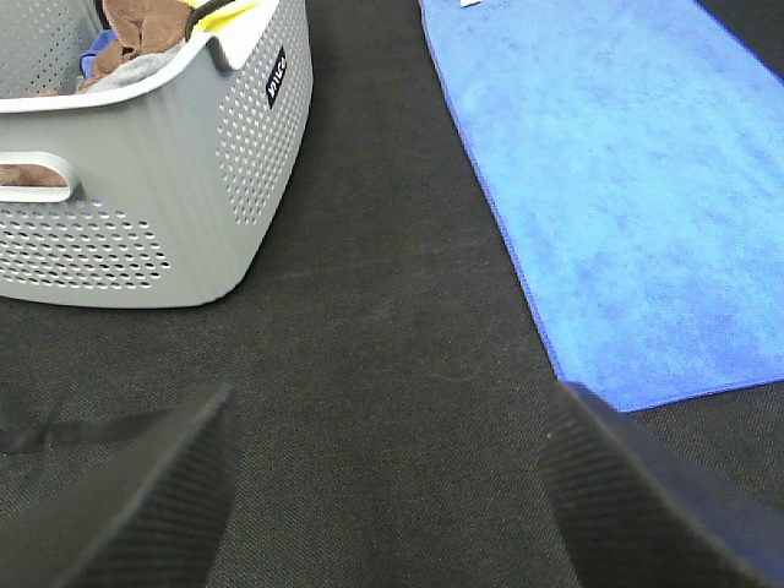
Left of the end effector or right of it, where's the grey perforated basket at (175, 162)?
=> It's left for the grey perforated basket at (175, 162).
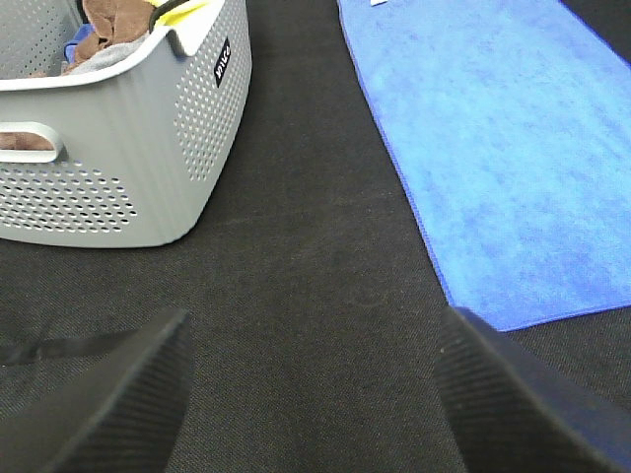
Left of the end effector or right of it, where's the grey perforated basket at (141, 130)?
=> It's left for the grey perforated basket at (141, 130).
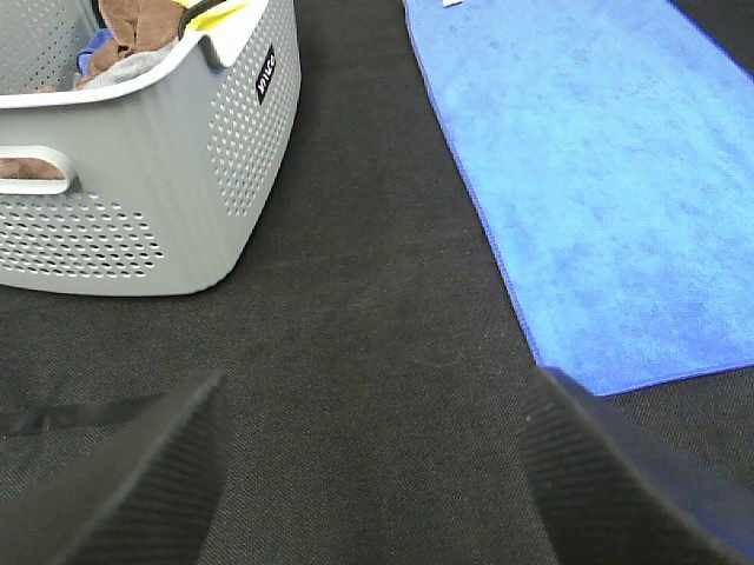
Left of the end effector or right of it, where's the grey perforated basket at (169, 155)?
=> It's left for the grey perforated basket at (169, 155).
